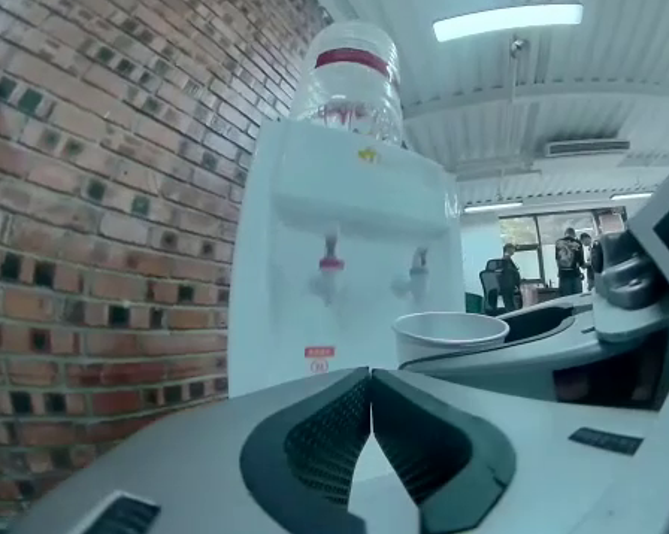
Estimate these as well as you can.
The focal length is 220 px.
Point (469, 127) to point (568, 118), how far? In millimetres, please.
1410

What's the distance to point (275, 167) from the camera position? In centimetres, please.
22.4

